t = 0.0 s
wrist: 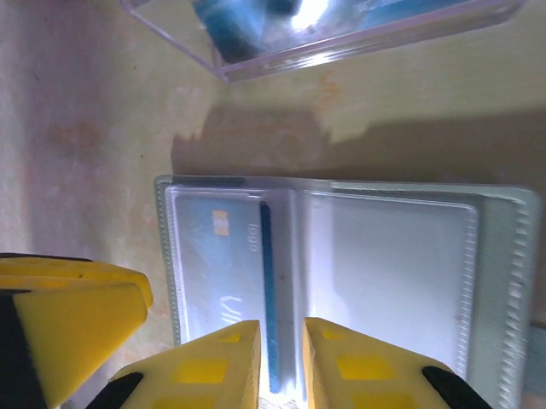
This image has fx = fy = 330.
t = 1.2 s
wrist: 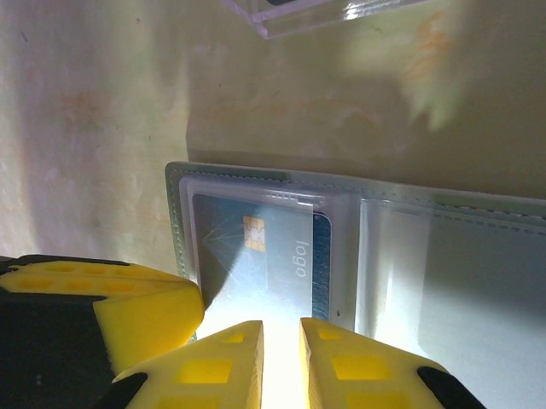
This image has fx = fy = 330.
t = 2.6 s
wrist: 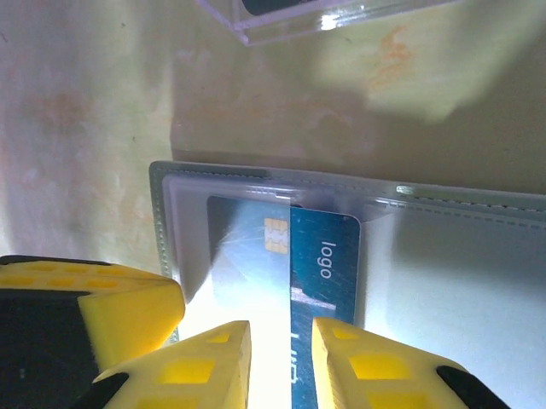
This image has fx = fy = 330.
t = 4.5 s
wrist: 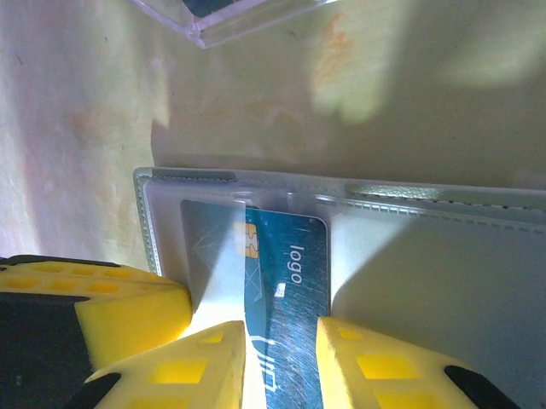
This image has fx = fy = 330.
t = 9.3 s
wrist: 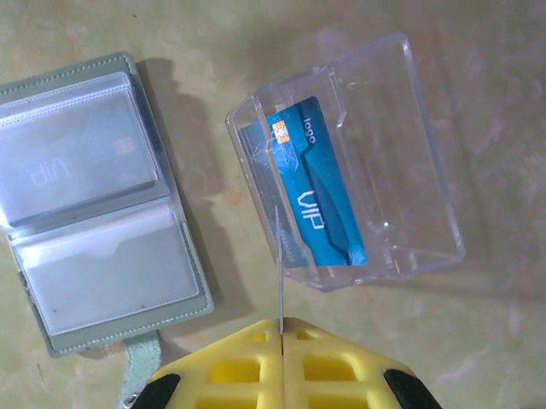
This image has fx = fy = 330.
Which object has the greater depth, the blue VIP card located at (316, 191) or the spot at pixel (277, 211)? The spot at pixel (277, 211)
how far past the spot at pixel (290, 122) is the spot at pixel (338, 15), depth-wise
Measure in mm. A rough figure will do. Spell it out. Thirty-one millimetres
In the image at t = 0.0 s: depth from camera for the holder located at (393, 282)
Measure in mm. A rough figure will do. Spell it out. One hundred eight millimetres
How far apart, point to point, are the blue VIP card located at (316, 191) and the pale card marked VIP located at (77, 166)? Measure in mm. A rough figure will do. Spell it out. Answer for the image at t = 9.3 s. One hundred thirty-one millimetres
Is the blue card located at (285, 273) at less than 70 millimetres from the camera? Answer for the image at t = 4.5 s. No
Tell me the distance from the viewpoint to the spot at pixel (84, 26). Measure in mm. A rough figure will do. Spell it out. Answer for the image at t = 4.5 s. One hundred fifty-four millimetres
